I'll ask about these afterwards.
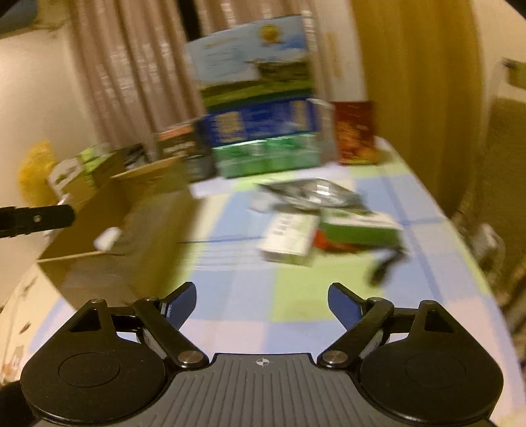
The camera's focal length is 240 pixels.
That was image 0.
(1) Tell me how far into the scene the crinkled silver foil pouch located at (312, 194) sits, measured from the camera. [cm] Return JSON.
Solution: {"estimate_cm": 41.1}
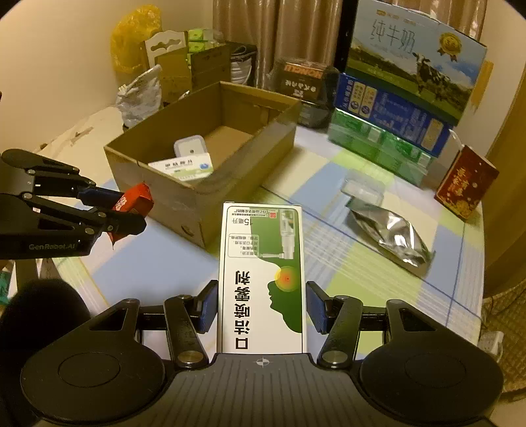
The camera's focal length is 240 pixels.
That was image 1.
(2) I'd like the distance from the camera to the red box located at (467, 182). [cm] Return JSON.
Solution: {"estimate_cm": 38.6}
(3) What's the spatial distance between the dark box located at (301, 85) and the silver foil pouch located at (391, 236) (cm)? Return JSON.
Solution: {"estimate_cm": 41.9}
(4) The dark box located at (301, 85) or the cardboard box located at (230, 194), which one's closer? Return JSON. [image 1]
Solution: {"estimate": "cardboard box"}
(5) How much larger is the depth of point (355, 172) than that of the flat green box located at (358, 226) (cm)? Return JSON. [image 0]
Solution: {"estimate_cm": 21.7}
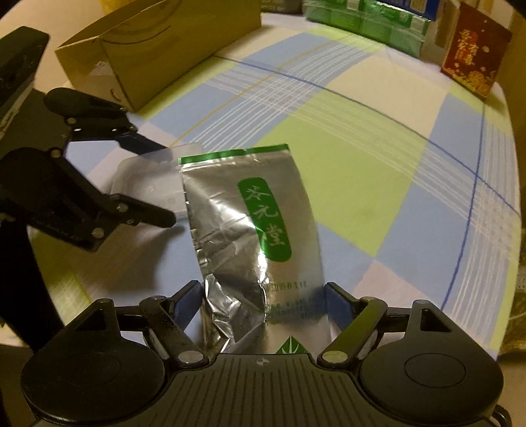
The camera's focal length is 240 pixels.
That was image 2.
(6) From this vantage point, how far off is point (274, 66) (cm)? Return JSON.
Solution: {"estimate_cm": 30.1}
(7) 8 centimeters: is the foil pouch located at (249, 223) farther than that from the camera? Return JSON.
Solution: {"estimate": true}
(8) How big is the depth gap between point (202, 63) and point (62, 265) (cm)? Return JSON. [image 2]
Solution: {"estimate_cm": 13.7}
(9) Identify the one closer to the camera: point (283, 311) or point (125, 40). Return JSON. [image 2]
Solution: {"estimate": "point (283, 311)"}
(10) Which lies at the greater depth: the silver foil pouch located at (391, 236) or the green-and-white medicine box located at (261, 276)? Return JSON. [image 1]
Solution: {"estimate": "silver foil pouch"}
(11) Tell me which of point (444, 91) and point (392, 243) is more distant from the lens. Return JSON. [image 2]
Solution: {"estimate": "point (444, 91)"}
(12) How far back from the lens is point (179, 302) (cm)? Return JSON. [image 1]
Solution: {"estimate_cm": 9.2}
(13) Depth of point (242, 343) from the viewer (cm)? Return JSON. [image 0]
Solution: {"estimate_cm": 27.5}
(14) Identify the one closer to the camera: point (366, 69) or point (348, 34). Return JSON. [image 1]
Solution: {"estimate": "point (366, 69)"}
